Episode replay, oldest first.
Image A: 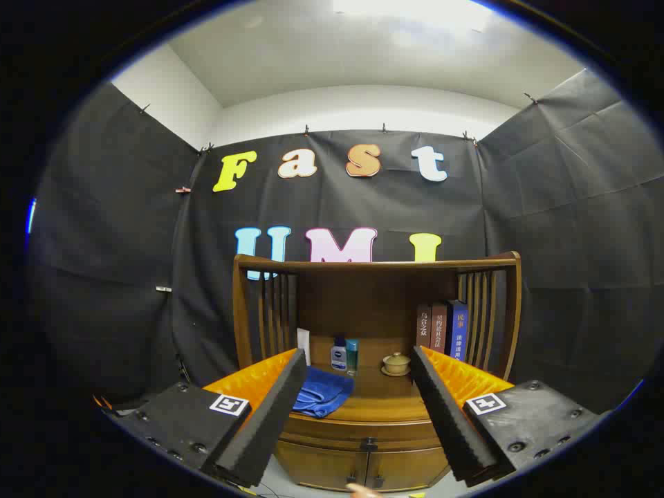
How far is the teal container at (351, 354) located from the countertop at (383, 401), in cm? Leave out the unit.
19.7

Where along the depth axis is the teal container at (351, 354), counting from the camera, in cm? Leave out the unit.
58.6

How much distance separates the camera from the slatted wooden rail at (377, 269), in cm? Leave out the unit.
38.0

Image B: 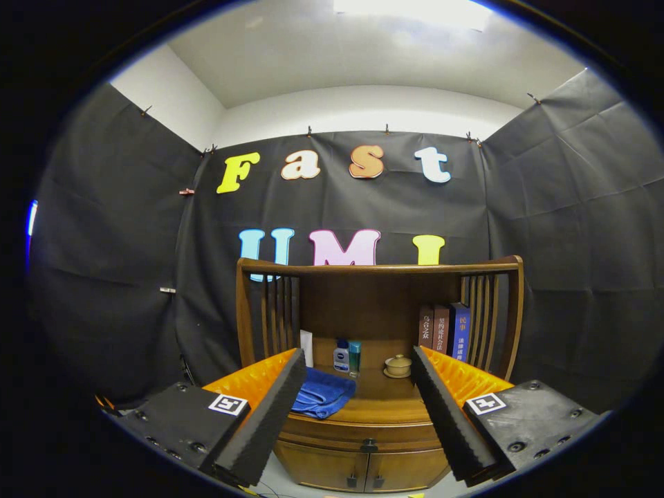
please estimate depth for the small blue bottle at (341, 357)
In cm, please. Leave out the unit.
62.7

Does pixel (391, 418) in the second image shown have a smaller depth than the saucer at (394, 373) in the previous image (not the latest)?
Yep.

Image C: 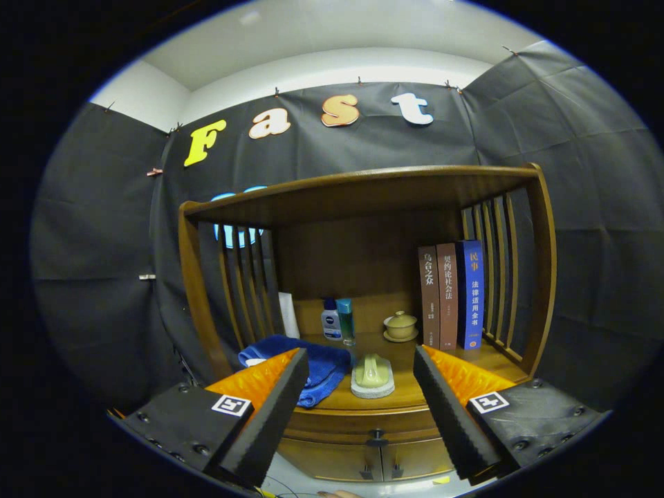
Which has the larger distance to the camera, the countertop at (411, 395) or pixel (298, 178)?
pixel (298, 178)

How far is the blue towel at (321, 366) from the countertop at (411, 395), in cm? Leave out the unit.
16.5

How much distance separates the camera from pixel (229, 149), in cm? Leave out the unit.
101.6

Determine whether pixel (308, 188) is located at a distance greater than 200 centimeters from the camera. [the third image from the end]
Nope.

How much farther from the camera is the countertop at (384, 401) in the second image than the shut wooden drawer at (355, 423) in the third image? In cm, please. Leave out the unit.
17.1

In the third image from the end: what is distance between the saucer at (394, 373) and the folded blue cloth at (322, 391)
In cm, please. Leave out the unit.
25.1

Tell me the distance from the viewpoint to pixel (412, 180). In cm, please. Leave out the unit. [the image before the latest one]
108.2

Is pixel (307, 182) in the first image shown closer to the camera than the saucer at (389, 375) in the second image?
Nope.

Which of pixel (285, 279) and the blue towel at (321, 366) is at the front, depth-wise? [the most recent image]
blue towel at (321, 366)

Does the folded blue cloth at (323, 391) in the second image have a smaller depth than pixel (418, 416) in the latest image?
Nope.

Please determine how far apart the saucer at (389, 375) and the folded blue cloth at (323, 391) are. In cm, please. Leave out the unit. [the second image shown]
24.3

